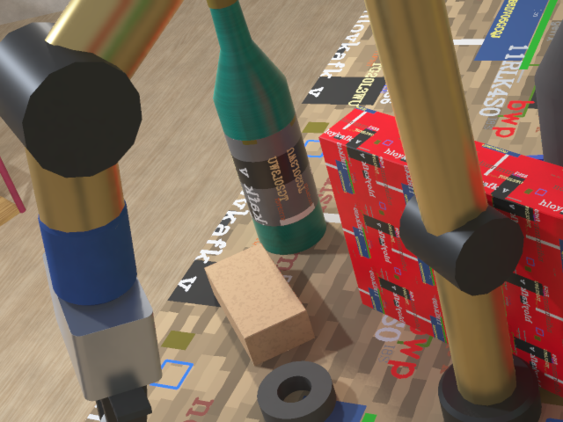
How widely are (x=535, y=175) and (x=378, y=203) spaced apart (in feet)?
0.514

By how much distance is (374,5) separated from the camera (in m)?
0.645

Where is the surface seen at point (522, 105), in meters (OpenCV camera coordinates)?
(0.285, -0.125, 1.244)

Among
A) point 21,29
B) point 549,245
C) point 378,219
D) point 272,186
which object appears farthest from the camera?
point 272,186

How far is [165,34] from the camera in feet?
10.193

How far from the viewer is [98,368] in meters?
0.601

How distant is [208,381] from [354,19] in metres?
2.029

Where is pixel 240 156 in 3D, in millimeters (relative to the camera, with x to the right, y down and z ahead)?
(-41, -55, 1059)

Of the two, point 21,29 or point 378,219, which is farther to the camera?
point 378,219

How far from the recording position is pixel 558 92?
81.8 cm

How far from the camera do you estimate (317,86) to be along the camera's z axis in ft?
4.575

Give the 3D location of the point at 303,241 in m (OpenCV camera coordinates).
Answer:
(0.024, 0.032, 1.118)

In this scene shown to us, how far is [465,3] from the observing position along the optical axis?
4.853 feet

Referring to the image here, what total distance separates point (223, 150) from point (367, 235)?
5.201ft

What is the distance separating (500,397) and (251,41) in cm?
41.0

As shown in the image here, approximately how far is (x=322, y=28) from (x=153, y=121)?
55.2 centimetres

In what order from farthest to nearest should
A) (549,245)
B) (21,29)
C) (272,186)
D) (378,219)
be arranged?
(272,186), (378,219), (549,245), (21,29)

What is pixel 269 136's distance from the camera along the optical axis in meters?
1.038

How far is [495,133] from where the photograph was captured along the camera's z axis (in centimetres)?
121.2

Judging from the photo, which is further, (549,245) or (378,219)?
(378,219)

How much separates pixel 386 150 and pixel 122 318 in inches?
13.80

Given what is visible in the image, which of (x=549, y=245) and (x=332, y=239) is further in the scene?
(x=332, y=239)

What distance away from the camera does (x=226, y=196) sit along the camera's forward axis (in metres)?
2.361
